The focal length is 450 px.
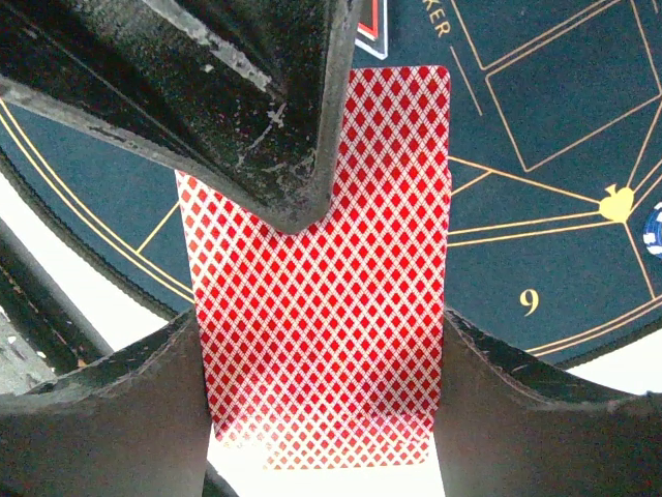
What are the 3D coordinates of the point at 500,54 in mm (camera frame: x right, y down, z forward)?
(92, -106, 242)

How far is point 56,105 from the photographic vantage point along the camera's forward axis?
62 millimetres

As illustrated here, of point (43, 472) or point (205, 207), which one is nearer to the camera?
point (43, 472)

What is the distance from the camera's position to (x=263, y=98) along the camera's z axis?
7.3 centimetres

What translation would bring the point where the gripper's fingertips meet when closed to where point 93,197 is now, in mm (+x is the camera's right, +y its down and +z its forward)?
(-126, -46, 90)

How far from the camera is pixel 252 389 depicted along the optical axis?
0.234 feet

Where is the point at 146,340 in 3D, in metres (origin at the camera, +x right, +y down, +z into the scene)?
(-0.041, 0.020, 0.099)

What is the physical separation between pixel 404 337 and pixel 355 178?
4.2 cm

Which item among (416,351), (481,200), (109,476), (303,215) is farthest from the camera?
(481,200)

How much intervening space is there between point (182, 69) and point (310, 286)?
5.8 cm

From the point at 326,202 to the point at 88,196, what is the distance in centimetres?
19.7

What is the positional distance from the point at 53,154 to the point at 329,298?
0.662ft

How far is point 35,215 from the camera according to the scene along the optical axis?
0.244 meters

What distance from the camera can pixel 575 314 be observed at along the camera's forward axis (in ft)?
0.931

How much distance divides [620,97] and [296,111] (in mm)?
255

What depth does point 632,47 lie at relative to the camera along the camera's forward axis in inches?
9.77

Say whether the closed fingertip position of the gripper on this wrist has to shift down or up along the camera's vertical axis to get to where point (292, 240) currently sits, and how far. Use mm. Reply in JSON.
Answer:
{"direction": "up", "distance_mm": 20}

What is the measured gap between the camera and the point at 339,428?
4.83 inches

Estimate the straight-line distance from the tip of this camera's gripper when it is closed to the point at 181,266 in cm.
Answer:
13.3

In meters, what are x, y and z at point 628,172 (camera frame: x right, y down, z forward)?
(0.176, -0.045, 0.265)

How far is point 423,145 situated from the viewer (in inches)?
3.84

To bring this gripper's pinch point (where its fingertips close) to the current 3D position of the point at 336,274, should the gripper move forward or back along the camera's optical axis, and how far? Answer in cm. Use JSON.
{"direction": "back", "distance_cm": 4.2}

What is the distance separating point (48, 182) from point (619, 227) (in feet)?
1.086

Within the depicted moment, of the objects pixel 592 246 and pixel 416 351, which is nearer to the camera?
pixel 416 351

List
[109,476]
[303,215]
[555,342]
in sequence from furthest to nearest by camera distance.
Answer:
[555,342]
[303,215]
[109,476]

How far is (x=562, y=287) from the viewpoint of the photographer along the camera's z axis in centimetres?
27.8
